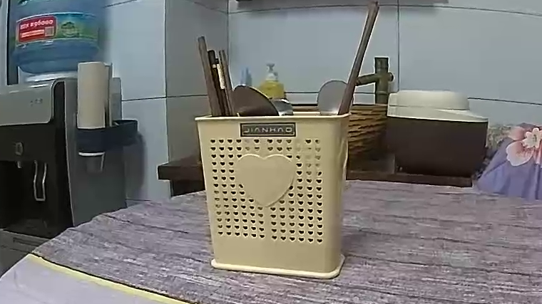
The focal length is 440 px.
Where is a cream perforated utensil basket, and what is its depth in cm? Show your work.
Location: (274, 174)
Edges: (206, 193), (342, 196)
Span in pixels = sqrt((342 - 206)^2 + (196 - 193)^2) = 136 px
Physical span ≈ 13.2 cm
Depth = focal length * physical span / span in pixels = 440 * 13.2 / 136 = 42.7 cm
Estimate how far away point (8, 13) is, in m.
1.02
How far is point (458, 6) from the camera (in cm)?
122.5
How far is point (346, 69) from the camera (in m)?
1.38
